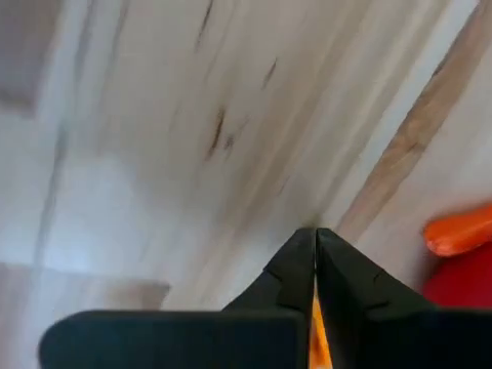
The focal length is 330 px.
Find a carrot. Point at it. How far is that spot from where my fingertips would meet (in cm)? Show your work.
Where the fingertips would meet: pixel (316, 245), depth ≈ 11.0 cm
Carrot: pixel (455, 234), depth ≈ 12.3 cm
Ahead = object depth - fingertip depth = 12.3 - 11.0 = 1.3 cm
Right of the fingertips ≈ 5.3 cm
Down from the fingertips ≈ -0.2 cm
Distance = sqrt(ahead^2 + right^2 + down^2) = sqrt(1.3^2 + 5.3^2 + (-0.2)^2) = 5.5 cm
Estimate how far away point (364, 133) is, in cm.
9.8
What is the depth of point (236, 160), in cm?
8.8
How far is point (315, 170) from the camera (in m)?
0.098
